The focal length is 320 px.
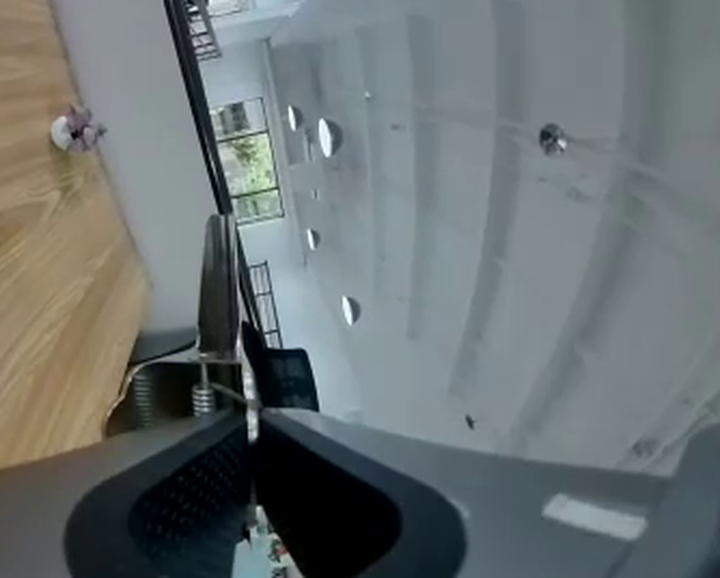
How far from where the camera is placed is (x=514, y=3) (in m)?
2.373

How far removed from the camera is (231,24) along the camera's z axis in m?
3.583

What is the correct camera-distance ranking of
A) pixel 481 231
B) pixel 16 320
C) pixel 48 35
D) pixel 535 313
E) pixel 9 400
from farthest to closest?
pixel 481 231, pixel 535 313, pixel 48 35, pixel 16 320, pixel 9 400

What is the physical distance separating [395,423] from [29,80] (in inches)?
242.02

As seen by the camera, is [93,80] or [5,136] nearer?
[5,136]

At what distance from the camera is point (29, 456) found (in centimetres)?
23.8

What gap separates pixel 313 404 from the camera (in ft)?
3.503

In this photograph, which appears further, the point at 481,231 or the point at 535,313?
the point at 481,231

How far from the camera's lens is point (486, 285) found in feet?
14.346

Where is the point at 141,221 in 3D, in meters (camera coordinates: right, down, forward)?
(-0.537, -0.167, 0.676)

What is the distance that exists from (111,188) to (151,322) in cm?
44.2

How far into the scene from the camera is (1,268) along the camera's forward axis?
0.796 ft

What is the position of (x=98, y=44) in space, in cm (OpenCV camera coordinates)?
(-51.5, -52.3, 42.3)

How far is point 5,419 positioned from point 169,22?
2.552 feet

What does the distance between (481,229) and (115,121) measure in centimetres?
414.0

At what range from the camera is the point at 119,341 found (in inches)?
21.13

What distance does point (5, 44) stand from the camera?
0.714ft

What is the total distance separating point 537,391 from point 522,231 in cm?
175.5

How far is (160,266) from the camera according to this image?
764mm

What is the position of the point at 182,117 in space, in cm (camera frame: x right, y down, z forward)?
(-38.0, -38.9, 59.3)

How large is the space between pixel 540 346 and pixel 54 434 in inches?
165.36

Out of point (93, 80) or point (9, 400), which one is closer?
point (9, 400)

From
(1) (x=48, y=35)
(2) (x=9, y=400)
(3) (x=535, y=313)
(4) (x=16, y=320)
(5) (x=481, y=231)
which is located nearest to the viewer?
(2) (x=9, y=400)
